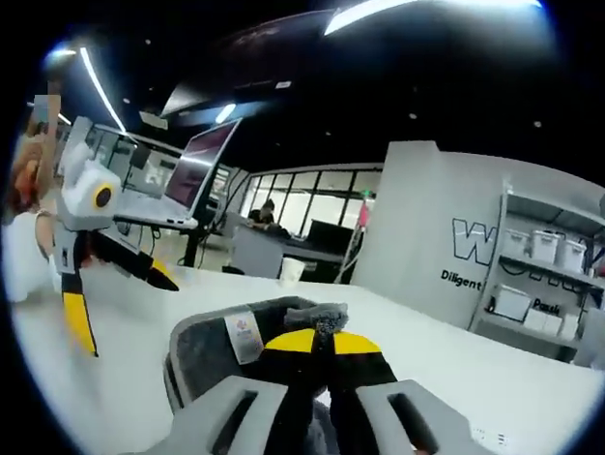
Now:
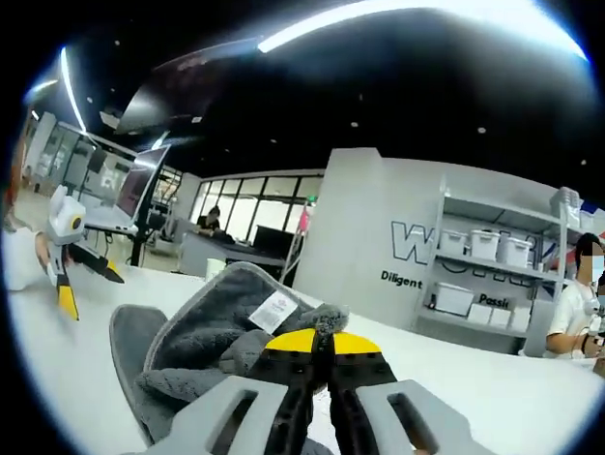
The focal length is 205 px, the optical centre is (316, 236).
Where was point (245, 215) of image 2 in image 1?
[299, 209]
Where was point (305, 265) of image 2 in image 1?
[364, 262]
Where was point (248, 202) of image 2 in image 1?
[301, 197]
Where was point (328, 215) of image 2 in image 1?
[388, 210]
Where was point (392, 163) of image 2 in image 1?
[451, 157]
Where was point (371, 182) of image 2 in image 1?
[432, 176]
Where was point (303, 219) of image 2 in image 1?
[363, 214]
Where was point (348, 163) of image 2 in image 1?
[407, 156]
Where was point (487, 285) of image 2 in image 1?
[542, 289]
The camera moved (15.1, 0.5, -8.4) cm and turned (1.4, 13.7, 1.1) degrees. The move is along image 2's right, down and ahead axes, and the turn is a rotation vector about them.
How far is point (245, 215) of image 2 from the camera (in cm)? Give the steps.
Match in image 1: (299, 209)
Lens distortion: small
Corrected for the turn = (299, 209) rotated by (-1.4, -13.7, -1.1) degrees = (247, 214)
Parallax in x = 247 − 245 = 2 px, too small to triangulate
Depth ≈ 483.3 cm
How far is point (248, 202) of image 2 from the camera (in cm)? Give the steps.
Match in image 1: (301, 197)
Lens distortion: small
Corrected for the turn = (301, 197) rotated by (-1.4, -13.7, -1.1) degrees = (249, 201)
Parallax in x = 249 − 248 = 1 px, too small to triangulate
Depth ≈ 489.6 cm
